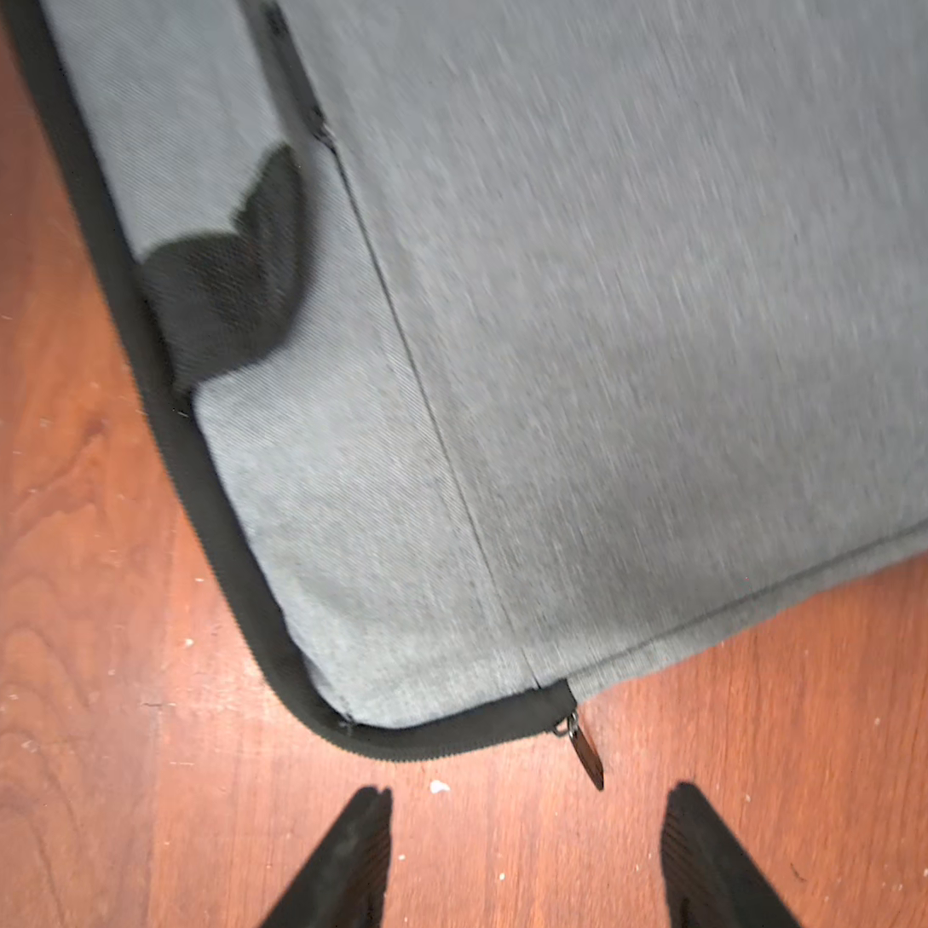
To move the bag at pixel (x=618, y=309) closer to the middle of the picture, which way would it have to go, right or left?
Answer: left
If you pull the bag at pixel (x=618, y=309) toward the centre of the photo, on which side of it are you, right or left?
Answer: left
